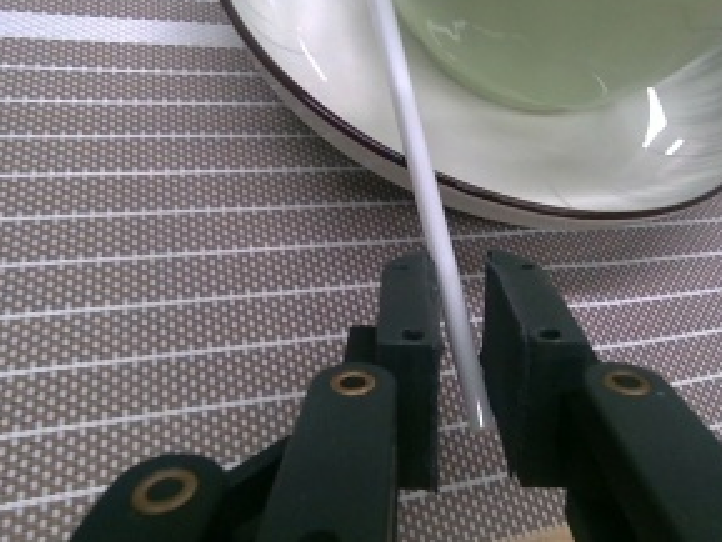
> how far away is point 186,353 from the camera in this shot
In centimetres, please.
12.3 centimetres
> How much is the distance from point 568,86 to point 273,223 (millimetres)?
90 millimetres
